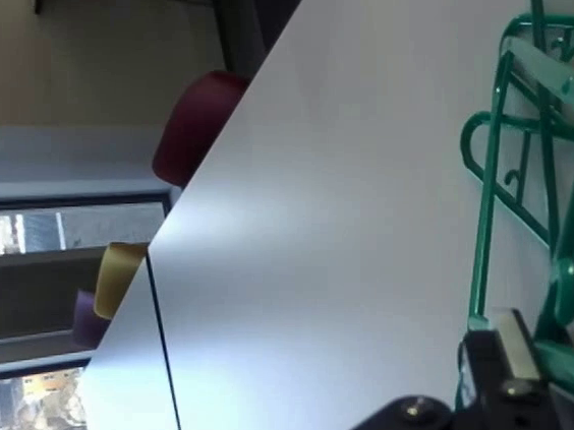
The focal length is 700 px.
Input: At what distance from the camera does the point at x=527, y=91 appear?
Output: 44.5 cm
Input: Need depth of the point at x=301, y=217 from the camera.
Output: 79.9 cm
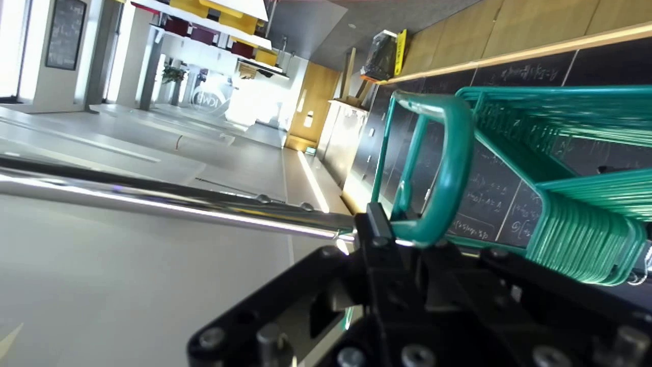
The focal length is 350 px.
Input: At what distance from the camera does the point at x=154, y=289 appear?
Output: 227.4 cm
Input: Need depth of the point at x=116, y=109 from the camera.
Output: 688.8 cm
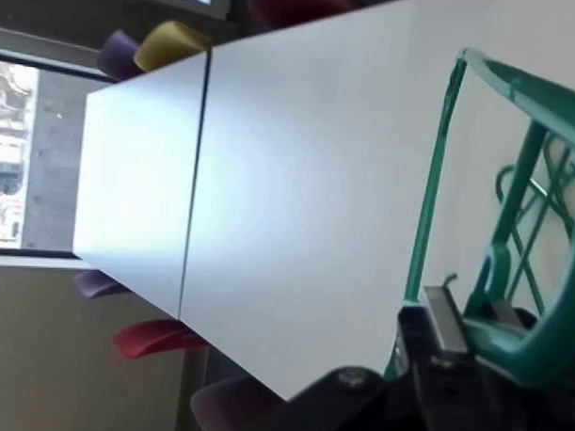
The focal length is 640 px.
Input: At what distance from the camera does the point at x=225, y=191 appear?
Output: 156.5 cm
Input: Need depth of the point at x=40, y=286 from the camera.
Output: 336.2 cm
